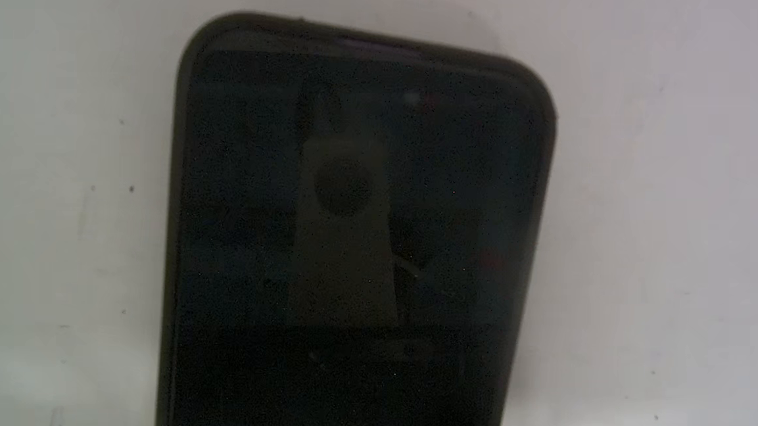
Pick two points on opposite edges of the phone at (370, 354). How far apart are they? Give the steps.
True size ≈ 7.5 cm
Endpoints: (161, 339), (510, 365)
Apparent size = √((510 - 161)² + (365 - 339)²) = 350 px
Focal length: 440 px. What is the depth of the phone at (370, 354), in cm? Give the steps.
Distance from the camera = focal length × true size / apparent size = 440 × 7.5 / 350 = 9.4 cm
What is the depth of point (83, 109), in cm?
9.4
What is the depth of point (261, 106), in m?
0.09
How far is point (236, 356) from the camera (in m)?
0.09
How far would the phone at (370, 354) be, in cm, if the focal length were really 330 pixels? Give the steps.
Distance from the camera = focal length × true size / apparent size = 330 × 7.5 / 350 = 7.1 cm
